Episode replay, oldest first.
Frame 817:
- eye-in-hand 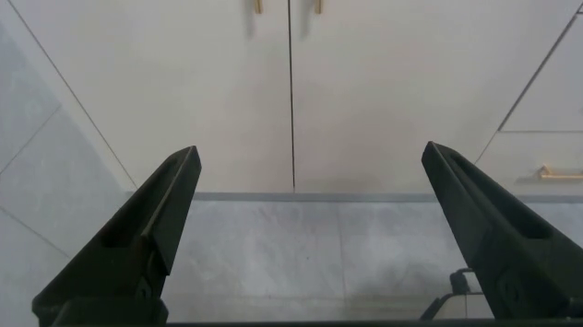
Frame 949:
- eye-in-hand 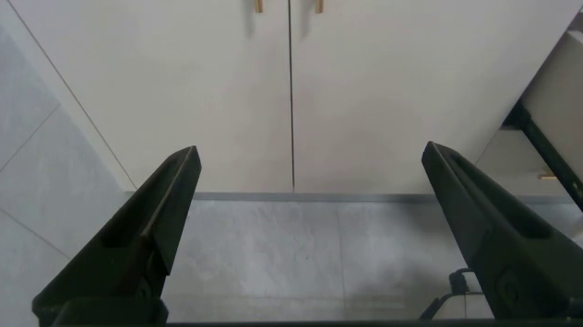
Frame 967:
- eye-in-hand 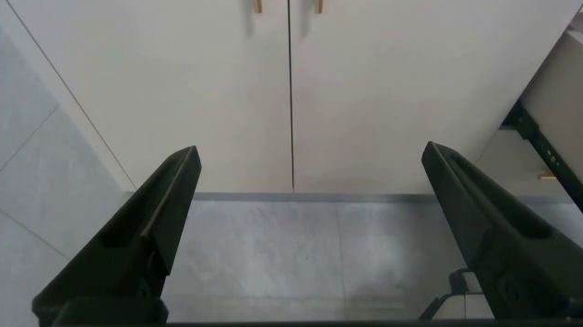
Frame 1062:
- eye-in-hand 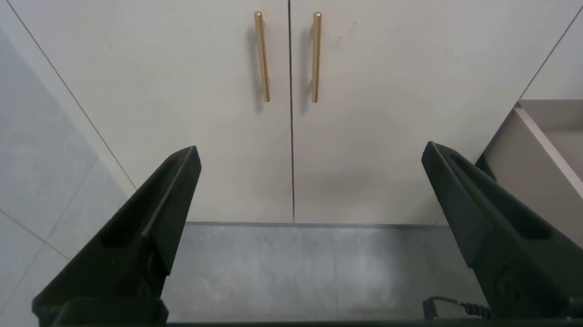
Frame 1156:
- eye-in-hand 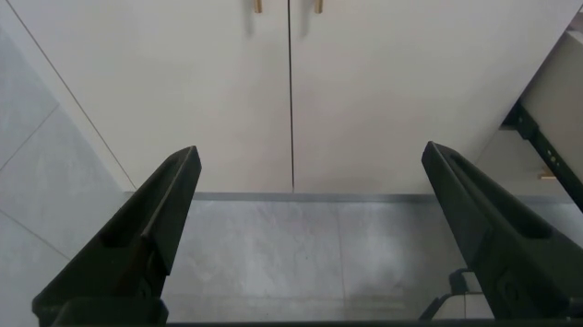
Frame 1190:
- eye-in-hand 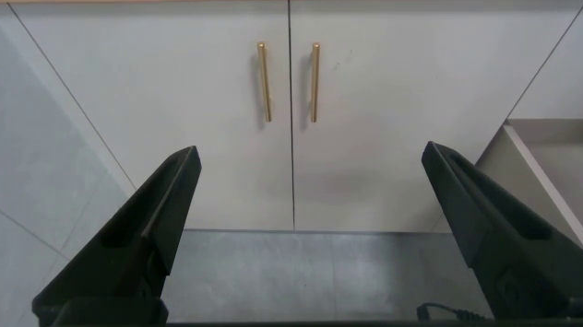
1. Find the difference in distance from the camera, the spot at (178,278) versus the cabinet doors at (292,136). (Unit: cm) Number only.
26.1
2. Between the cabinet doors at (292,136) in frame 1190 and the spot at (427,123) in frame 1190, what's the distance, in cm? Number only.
25.5
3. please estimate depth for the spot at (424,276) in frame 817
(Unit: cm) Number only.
68.4
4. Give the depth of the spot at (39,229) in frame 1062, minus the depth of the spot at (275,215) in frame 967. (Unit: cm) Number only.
-28.7
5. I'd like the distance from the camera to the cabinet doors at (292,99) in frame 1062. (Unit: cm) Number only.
52.3
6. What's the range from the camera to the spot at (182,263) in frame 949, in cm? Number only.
69.1
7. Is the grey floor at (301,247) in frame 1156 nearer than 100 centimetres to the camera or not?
Yes
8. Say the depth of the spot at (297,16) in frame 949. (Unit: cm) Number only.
42.0
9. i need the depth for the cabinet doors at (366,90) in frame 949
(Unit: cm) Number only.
51.3
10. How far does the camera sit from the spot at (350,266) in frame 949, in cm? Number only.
69.5
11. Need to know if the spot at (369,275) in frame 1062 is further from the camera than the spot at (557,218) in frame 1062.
Yes
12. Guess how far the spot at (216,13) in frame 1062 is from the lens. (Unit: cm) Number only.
41.1
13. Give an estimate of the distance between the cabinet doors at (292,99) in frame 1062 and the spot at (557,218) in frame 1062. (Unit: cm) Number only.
46.4
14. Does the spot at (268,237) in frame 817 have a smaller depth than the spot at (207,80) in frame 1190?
No
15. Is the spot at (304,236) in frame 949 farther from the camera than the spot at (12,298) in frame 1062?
Yes
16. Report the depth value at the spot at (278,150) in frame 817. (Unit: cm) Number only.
62.0
